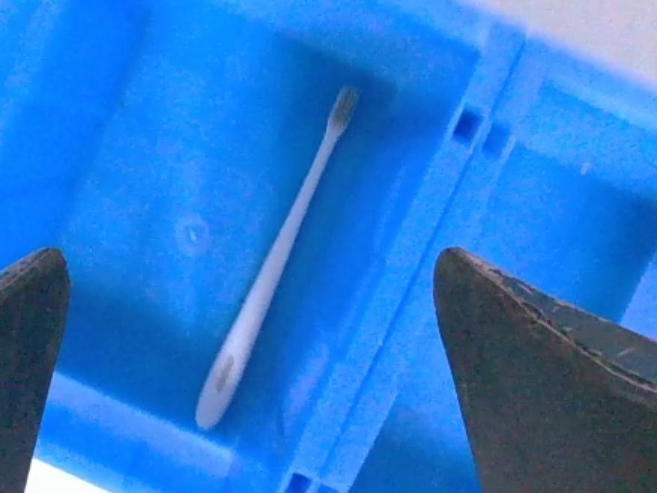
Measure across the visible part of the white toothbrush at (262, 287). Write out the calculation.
Real size ≈ 18.6 cm
Opposite edges: (203, 427), (348, 88)
Apparent size = √((348 − 203)² + (427 − 88)²) = 369 px
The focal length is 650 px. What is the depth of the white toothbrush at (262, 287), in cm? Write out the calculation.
Distance = focal length × real size / apparent size = 650 × 18.6 / 369 = 32.8 cm
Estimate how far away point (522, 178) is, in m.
0.323
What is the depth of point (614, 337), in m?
0.090
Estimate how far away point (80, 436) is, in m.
0.298
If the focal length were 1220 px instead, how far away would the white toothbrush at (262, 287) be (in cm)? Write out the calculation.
Distance = focal length × real size / apparent size = 1220 × 18.6 / 369 = 61.5 cm
